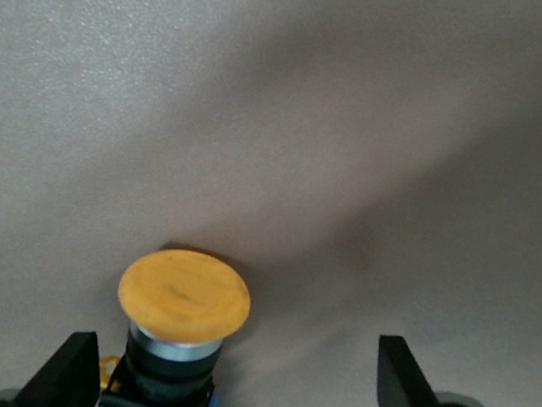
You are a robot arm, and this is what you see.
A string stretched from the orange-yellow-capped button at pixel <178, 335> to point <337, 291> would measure 0.054 m.
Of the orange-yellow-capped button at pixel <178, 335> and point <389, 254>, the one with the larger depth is point <389, 254>.
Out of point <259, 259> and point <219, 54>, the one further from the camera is point <259, 259>.
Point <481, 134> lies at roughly 0.140 m from the camera.
